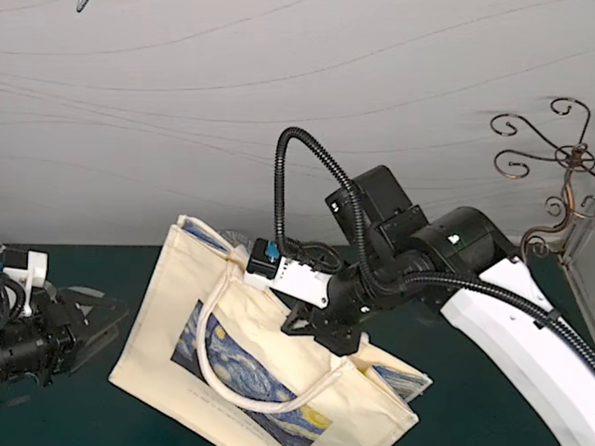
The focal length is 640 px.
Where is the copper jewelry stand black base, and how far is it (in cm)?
(580, 156), 91.0 cm
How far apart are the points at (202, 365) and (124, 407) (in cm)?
18.5
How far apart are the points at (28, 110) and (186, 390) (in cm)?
51.4
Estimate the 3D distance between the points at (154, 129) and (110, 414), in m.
0.479
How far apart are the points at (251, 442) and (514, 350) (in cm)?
48.3
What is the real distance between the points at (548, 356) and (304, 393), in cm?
31.0
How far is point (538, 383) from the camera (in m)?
0.500
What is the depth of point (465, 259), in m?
0.521
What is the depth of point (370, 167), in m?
0.592
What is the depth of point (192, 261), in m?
0.780
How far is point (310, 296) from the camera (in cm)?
65.9
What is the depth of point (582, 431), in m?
0.484
